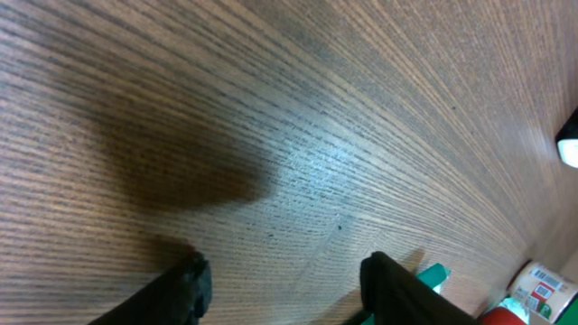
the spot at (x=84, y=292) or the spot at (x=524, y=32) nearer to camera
the spot at (x=84, y=292)

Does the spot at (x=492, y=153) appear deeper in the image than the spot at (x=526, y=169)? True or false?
false

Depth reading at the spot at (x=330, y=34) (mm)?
88 mm

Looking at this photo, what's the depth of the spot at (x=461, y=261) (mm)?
252 mm

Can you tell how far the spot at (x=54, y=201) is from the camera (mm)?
68 mm

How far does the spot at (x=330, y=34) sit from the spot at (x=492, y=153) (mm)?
161 mm

